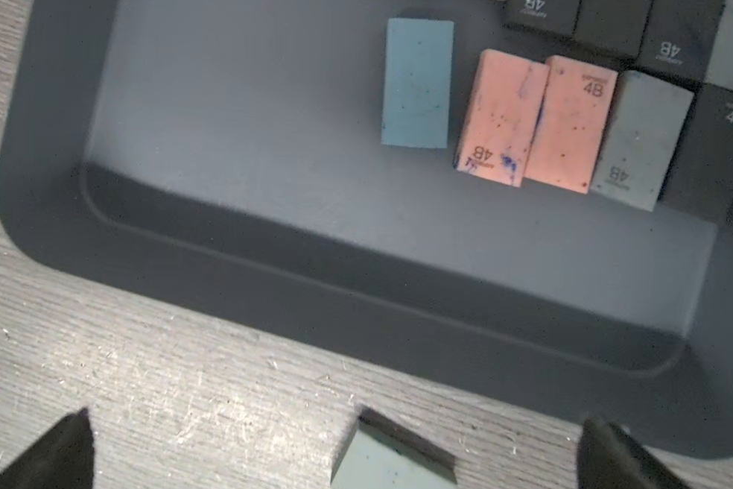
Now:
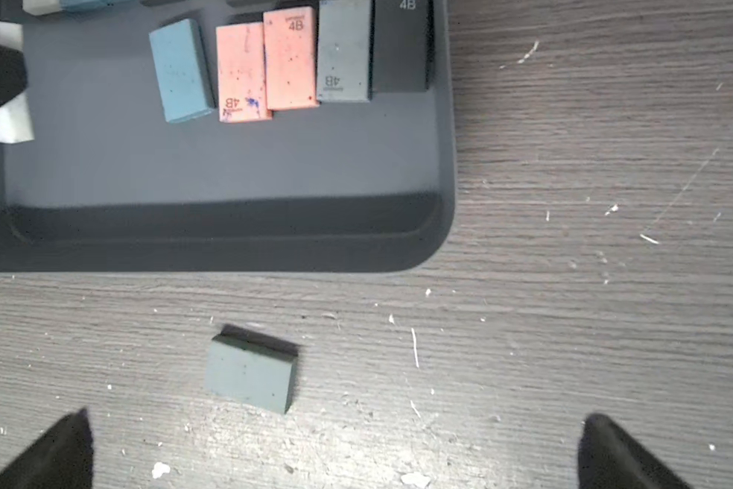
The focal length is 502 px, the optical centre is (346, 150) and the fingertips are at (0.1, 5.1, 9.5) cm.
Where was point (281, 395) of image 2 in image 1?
out of view
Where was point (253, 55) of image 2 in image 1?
[527, 104]
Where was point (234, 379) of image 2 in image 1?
[378, 485]
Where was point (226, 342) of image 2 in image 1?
[376, 437]
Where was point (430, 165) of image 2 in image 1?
[686, 305]
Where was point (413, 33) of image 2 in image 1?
[730, 155]
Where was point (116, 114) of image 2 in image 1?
[300, 102]
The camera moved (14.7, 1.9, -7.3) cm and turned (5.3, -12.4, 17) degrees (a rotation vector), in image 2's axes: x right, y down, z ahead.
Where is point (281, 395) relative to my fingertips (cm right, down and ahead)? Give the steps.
Match in image 1: out of view, so can't triangulate
Depth ≈ 24.4 cm
Right of the camera ≈ -3.1 cm
Down from the camera ≈ 11.1 cm
From the fingertips = (right, down, depth) - fingertips = (-3.1, 11.1, 24.4) - (0.1, 5.1, 9.5) = (-3.2, 6.0, 14.9) cm
Would the fingertips close on that exact spot? no
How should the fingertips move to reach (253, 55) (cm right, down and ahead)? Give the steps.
Match in image 1: (527, 104)
Lens distortion: small
With the camera's turn undone = (527, 104) rotated by (-5.3, 12.4, -17) degrees = (641, 75)
Parallax in x = 641 - 253 = 388 px
Pixels from centre = 641 - 346 = 295 px
Depth = (focal length × move right - pixels from centre × move ahead) / parallax = (502 × 14.7 - 295 × (-7.3)) / 388 = (7379.4 - (-2153.5)) / 388 = 9532.9 / 388 = 24.6 cm
Right of the camera ≈ -4.5 cm
Down from the camera ≈ -4.4 cm
From the fingertips = (right, down, depth) - fingertips = (-4.5, -4.4, 24.6) - (0.1, 5.1, 9.5) = (-4.6, -9.5, 15.1) cm
Would the fingertips close on that exact spot? no
